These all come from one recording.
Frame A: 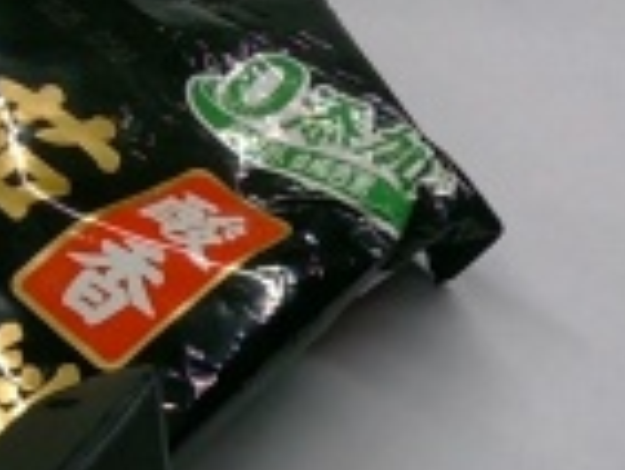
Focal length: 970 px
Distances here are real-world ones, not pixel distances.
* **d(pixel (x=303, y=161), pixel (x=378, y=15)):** 9.9 centimeters
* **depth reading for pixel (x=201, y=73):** 14.5 centimeters
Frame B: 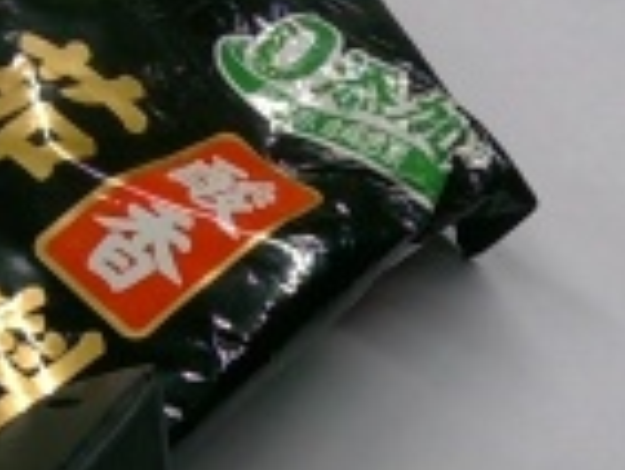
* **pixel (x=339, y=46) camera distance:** 14.2 centimeters
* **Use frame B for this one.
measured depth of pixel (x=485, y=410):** 13.9 centimeters
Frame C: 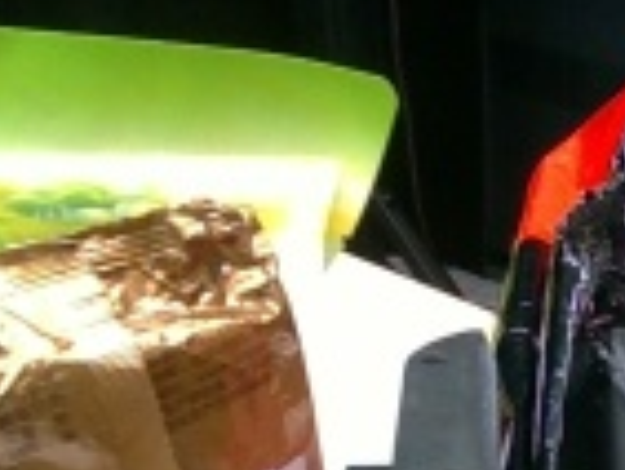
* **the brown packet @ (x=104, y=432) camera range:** 18.3 centimeters
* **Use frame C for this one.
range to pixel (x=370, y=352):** 47.4 centimeters
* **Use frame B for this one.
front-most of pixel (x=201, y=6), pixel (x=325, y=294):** pixel (x=325, y=294)
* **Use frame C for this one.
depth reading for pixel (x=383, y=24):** 153.6 centimeters
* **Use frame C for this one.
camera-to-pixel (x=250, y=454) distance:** 20.0 centimeters
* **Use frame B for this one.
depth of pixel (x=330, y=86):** 13.7 centimeters
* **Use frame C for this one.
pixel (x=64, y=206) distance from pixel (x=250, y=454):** 10.4 centimeters
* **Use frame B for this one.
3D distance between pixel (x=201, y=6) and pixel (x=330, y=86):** 2.2 centimeters
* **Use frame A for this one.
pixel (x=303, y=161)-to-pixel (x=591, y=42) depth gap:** 8.7 centimeters
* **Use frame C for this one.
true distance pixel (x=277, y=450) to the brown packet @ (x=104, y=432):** 3.9 centimeters
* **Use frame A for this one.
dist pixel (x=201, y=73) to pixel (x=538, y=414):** 7.1 centimeters
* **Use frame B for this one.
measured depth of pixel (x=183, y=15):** 14.1 centimeters
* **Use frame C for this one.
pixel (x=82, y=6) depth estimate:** 136.2 centimeters
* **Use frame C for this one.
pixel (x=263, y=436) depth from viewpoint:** 20.2 centimeters
